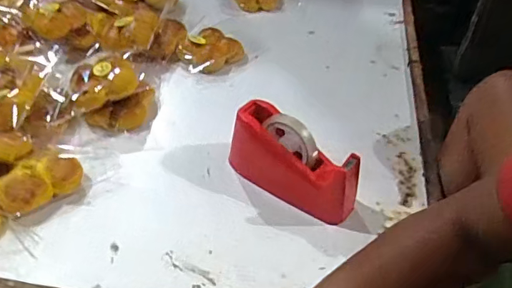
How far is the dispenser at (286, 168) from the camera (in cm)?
68.0
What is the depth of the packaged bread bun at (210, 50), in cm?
93.2
